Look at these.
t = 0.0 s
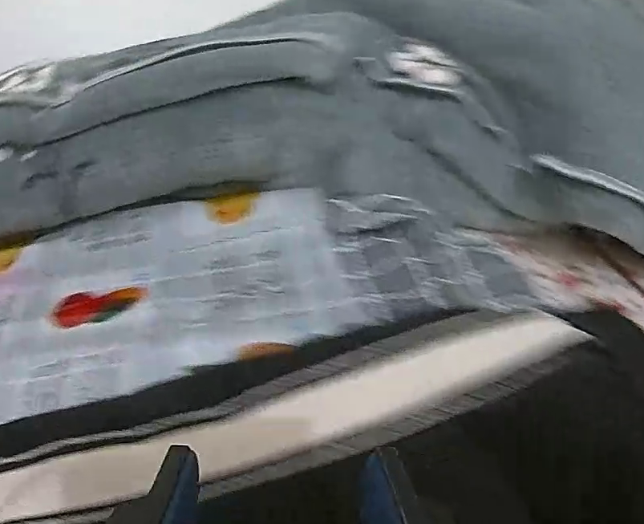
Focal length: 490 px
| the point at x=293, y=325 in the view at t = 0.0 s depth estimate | 324 mm. |
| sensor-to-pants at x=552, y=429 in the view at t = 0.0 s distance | 181 mm. |
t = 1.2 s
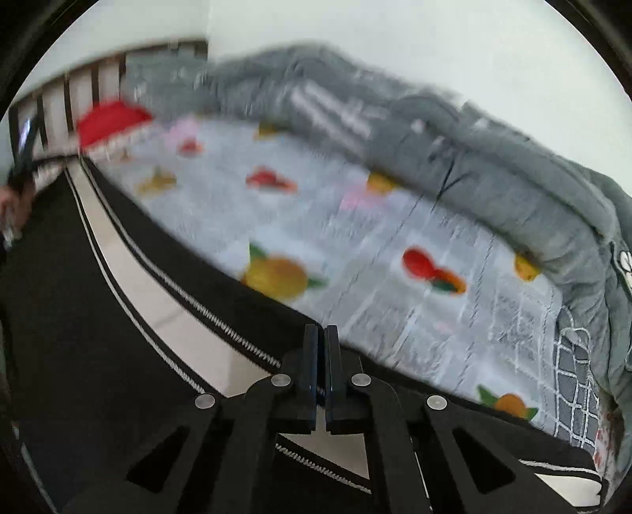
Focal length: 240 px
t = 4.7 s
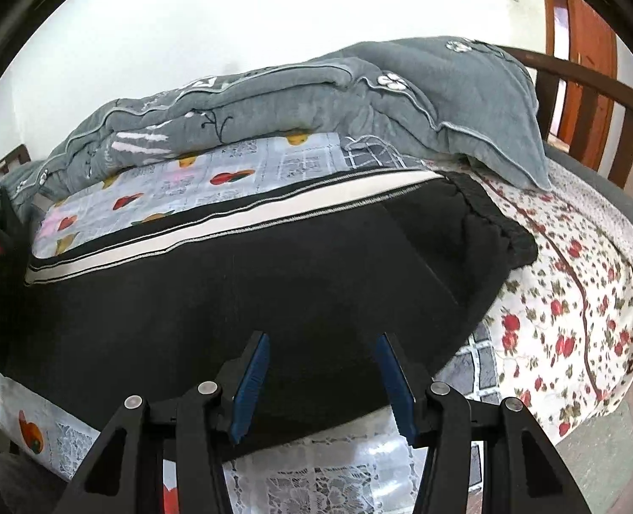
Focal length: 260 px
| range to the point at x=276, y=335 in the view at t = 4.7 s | 173 mm. |
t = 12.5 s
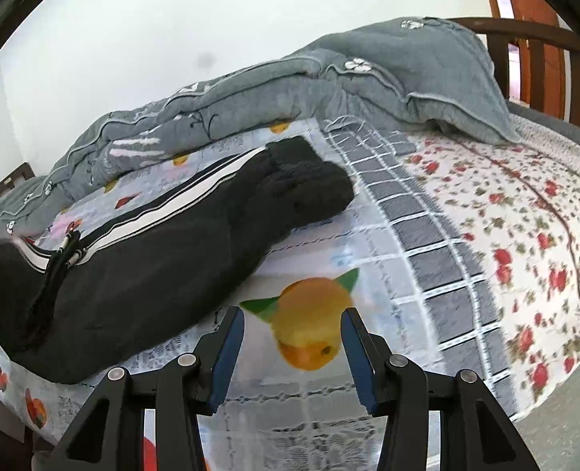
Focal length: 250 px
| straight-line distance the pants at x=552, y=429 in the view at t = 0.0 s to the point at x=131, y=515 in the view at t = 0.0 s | 169 mm. |
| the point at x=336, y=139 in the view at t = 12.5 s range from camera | 419 mm. |
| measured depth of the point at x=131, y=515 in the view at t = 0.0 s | 77 mm. |
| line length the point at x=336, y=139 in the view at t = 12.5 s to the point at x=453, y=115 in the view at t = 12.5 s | 219 mm. |
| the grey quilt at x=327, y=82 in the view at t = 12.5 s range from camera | 444 mm. |
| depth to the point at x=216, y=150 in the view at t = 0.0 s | 427 mm. |
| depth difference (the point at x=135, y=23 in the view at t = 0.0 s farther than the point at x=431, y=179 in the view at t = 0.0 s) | 180 mm. |
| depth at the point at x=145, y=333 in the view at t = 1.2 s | 127 mm. |
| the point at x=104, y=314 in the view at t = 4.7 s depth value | 182 mm. |
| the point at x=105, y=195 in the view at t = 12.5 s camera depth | 519 mm. |
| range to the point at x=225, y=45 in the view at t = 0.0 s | 404 mm. |
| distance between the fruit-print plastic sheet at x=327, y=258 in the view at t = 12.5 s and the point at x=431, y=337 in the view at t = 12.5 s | 95 mm. |
